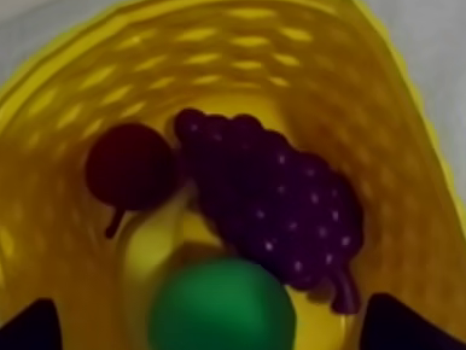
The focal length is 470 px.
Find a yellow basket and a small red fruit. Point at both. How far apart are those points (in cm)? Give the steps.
Yellow basket: pixel (400, 112), depth ≈ 19.2 cm
Small red fruit: pixel (128, 167), depth ≈ 25.5 cm
Difference in the image plane ≈ 13.0 cm
Depth difference = 25.5 − 19.2 = 6.3 cm
Total distance = √(difference in the image plane² + depth difference²) = √(13.0² + 6.3²) = 14.4 cm
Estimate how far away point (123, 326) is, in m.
0.261
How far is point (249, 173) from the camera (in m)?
0.237
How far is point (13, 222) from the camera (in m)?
0.208
